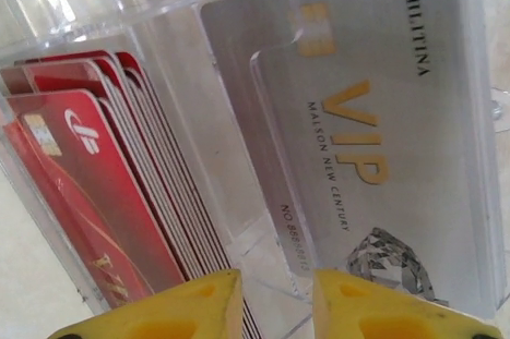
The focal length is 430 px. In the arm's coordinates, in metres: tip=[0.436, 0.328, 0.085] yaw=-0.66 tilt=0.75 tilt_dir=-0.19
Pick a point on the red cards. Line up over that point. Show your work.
Red cards: pixel (91, 172)
Where the gripper would land: (233, 262)
Error right in the picture ≈ -0.028 m
Error up in the picture ≈ 0.025 m
Picture right, in the arm's axes = (cos(yaw), sin(yaw)) = (cos(-0.66), sin(-0.66)) = (0.790, -0.613)
Picture up, in the arm's axes = (-sin(yaw), cos(yaw)) = (0.613, 0.790)
Move = error right * picture right + error up * picture up = -0.028 * (0.790, -0.613) + 0.025 * (0.613, 0.790) = (-0.007, 0.037) m
Target = tip + move = (0.436, 0.328) + (-0.007, 0.037) = (0.429, 0.365) m
Distance to move = sqrt((-0.007)^2 + 0.037^2) = 0.038 m
Lined up before the move (within 0.02 m)? 0.038 >= 0.02, so no
